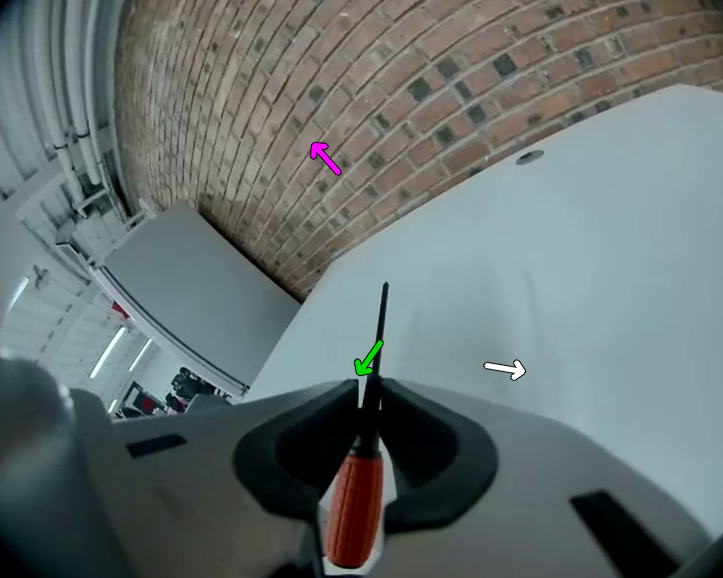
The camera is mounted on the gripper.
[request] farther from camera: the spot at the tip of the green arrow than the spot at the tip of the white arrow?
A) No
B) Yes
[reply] B) Yes
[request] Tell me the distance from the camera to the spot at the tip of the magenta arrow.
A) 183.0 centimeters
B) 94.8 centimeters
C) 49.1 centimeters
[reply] C) 49.1 centimeters
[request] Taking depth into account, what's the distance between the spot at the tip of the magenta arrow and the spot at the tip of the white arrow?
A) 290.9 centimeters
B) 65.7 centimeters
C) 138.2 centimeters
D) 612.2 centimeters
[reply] B) 65.7 centimeters
